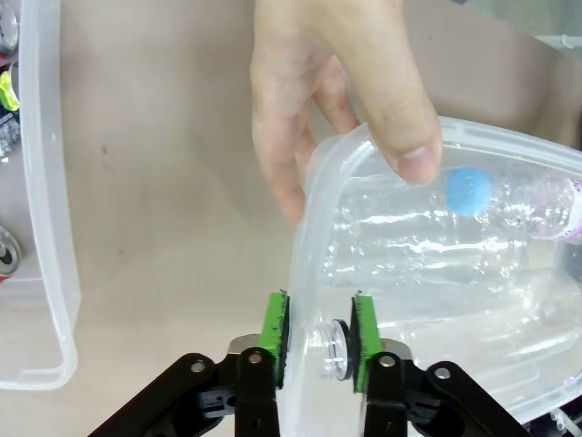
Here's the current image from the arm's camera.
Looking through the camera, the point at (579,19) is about 0.98 metres away.
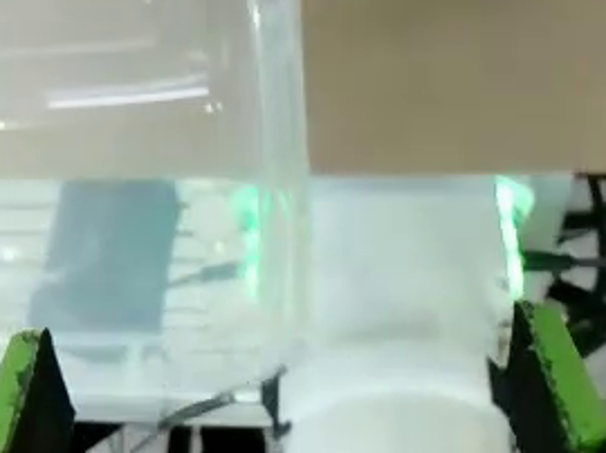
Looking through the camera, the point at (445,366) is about 0.37 metres away.
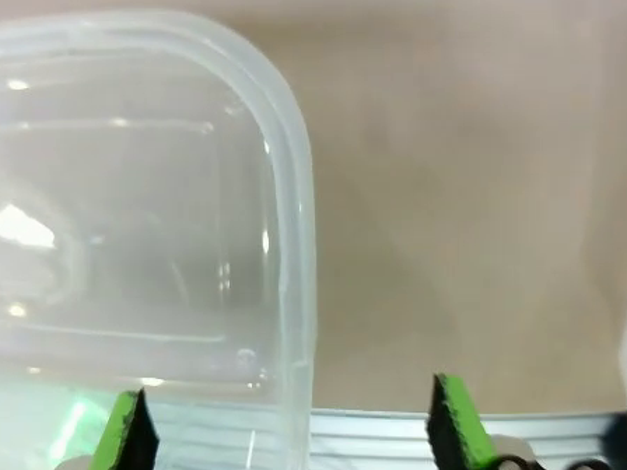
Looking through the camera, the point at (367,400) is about 0.27 metres away.
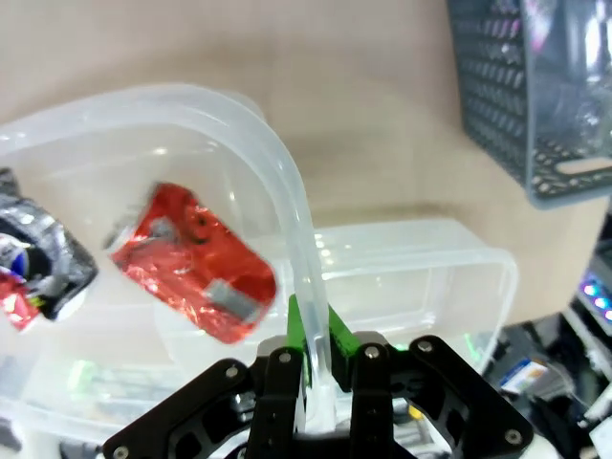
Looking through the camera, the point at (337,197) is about 0.34 metres away.
